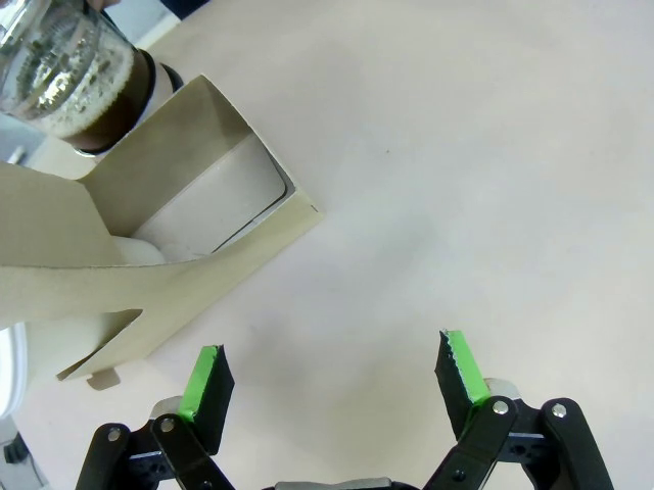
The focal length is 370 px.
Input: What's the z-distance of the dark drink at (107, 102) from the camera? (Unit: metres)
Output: 0.193 metres.
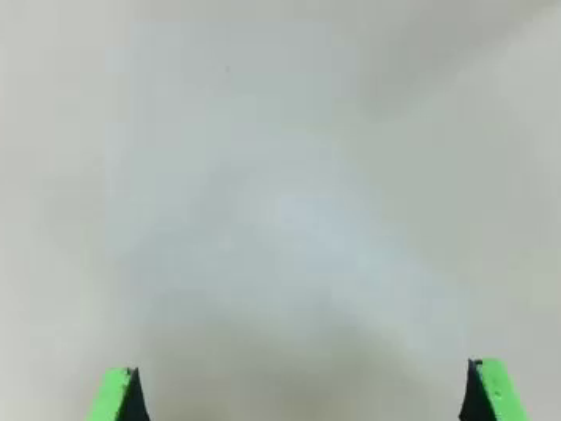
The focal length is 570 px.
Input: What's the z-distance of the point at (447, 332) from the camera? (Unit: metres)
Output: 0.258 metres.
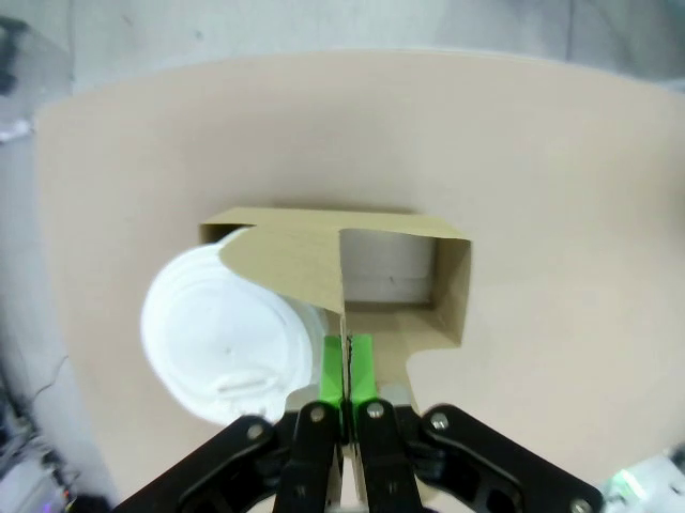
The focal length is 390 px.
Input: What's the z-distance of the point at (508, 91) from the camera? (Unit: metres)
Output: 0.343 metres.
